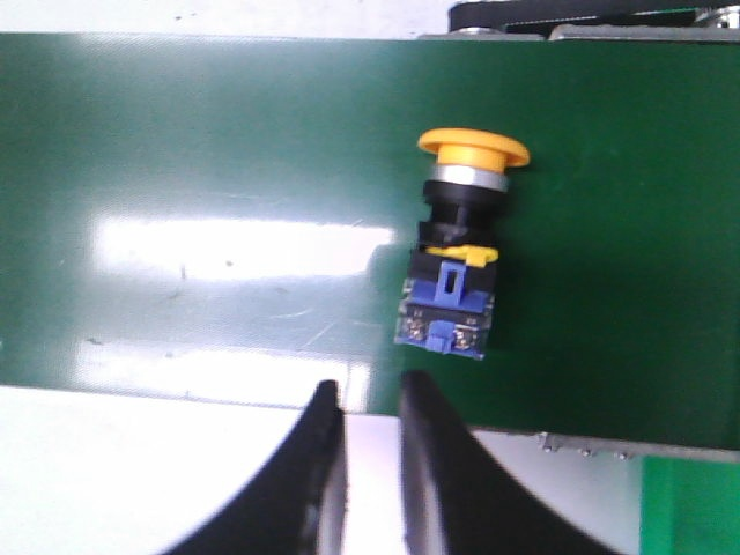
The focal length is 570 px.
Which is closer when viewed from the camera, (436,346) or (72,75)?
(436,346)

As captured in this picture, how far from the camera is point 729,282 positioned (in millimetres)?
207

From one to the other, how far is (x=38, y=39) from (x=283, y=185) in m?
0.117

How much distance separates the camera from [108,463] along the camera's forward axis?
30.6cm

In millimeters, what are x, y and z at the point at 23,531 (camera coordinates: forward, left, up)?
(310, 186, -145)

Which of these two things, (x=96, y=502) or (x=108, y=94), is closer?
(x=108, y=94)

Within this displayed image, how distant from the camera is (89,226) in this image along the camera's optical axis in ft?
0.757

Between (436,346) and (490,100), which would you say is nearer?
(436,346)

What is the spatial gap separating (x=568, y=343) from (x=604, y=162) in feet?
0.224

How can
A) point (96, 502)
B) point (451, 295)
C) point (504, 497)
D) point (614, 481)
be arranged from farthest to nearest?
point (96, 502) > point (614, 481) > point (451, 295) > point (504, 497)

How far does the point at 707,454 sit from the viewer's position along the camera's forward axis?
8.16 inches

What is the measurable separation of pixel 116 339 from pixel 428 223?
0.441 ft

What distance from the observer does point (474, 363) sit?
0.217 m

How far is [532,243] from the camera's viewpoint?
0.214 meters

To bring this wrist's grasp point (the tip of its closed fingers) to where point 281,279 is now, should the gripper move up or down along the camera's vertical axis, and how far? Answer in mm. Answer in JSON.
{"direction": "up", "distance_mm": 26}

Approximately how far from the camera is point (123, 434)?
0.305 meters

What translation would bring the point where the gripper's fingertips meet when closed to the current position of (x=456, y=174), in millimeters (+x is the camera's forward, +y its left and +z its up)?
(75, -27, 62)

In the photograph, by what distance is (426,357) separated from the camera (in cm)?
21.9

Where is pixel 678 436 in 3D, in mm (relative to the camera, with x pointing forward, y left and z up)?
(209, -113, -63)

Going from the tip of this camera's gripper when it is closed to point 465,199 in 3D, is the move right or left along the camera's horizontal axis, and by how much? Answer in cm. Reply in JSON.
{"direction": "right", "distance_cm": 3.0}

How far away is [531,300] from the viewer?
214 millimetres

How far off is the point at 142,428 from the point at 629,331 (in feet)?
0.796

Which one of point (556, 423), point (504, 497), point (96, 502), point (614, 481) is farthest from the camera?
point (96, 502)

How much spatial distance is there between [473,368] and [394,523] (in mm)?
121

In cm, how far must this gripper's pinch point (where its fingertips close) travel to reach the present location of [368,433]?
18.4

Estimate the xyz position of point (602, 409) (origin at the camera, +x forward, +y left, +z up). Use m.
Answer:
(0.212, -0.087, -0.054)

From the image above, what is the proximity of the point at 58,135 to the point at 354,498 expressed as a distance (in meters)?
0.217
